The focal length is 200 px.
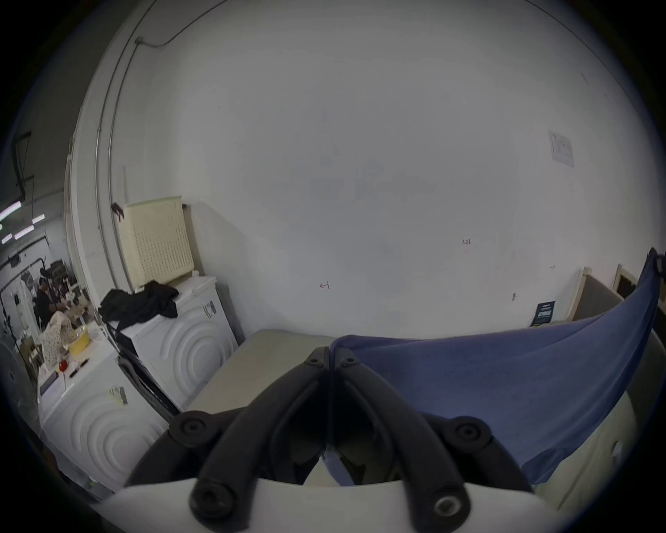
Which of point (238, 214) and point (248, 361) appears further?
point (238, 214)

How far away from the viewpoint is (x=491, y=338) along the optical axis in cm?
75.2

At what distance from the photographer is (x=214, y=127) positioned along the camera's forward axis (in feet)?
2.508

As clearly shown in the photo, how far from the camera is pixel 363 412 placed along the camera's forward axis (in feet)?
0.219

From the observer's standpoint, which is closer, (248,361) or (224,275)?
(248,361)

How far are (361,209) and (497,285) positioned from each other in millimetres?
744

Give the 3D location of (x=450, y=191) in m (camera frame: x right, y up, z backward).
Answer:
(0.468, 0.304, -0.661)

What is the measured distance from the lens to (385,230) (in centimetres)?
78.0

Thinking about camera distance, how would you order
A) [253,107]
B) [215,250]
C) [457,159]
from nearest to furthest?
[457,159] < [253,107] < [215,250]

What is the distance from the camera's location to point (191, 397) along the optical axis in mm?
648

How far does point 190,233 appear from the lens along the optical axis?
1026mm

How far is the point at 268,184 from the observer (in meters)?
0.823

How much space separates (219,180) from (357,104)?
0.773m

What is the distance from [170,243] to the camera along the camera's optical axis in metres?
0.827

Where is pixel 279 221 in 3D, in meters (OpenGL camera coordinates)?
(-0.252, 0.212, -0.873)

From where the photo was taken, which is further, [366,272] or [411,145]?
[366,272]

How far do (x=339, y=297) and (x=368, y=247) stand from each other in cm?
28.0

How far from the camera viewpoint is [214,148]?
0.808 m

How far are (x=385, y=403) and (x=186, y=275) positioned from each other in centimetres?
126.0

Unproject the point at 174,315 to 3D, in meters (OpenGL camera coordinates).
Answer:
(-0.685, -0.206, -0.649)

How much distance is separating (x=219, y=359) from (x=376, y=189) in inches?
45.82

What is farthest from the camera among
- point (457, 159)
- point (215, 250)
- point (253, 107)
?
point (215, 250)

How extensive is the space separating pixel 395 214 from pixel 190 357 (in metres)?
1.132
